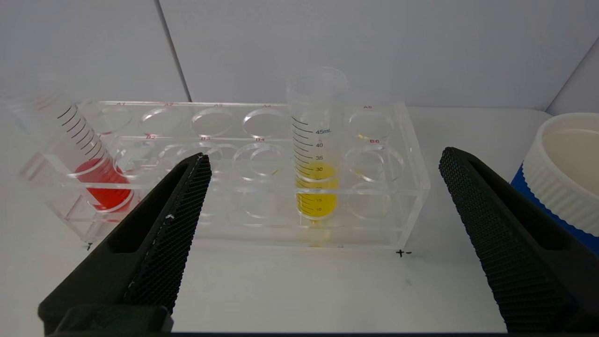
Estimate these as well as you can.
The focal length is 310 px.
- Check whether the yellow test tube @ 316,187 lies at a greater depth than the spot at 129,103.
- No.
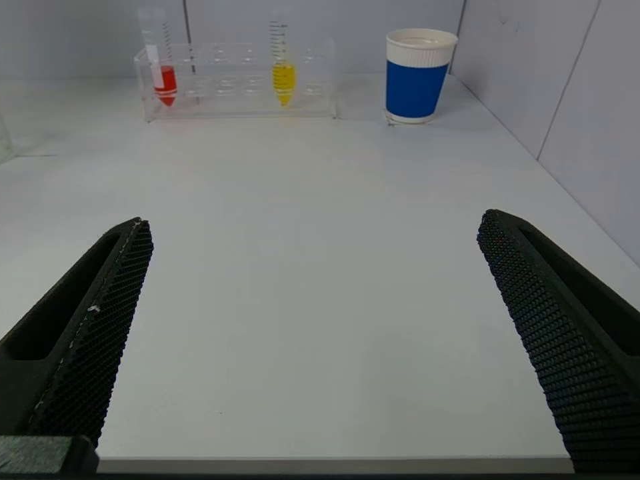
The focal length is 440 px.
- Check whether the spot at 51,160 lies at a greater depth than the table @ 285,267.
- Yes.
